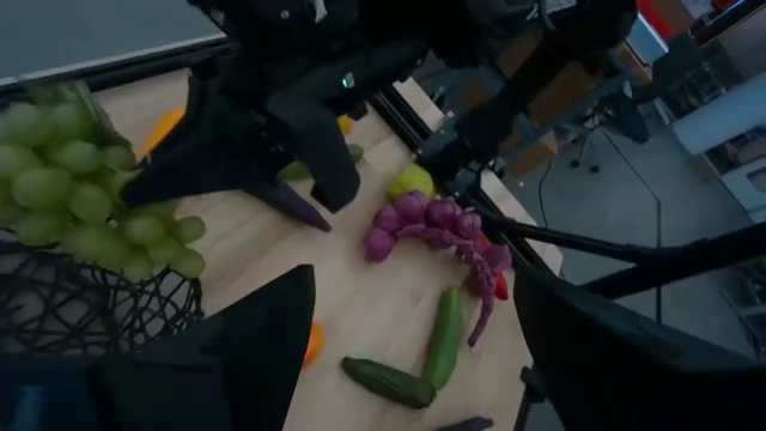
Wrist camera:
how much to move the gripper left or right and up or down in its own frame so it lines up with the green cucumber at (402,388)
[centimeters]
It's 1.1 cm to the right and 31.3 cm down.
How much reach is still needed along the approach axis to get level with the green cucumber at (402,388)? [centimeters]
Roughly 29.0 cm ahead of the tips.
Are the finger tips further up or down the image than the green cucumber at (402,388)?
The finger tips are further up in the image.
